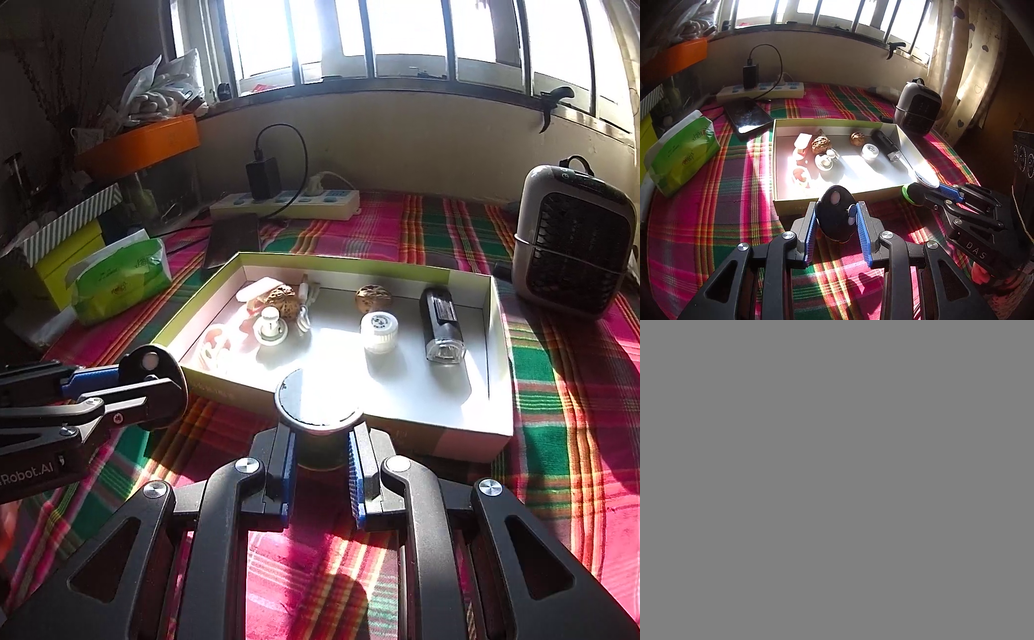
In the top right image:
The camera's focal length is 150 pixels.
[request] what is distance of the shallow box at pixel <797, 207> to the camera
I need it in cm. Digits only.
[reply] 15.0
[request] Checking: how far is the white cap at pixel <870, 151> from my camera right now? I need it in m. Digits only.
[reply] 0.241
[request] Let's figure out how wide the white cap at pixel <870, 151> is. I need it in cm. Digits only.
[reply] 2.8
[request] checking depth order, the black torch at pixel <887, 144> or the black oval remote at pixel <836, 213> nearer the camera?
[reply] black oval remote
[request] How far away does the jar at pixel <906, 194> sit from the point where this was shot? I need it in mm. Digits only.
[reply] 148
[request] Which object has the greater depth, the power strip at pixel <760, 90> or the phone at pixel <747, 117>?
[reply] power strip
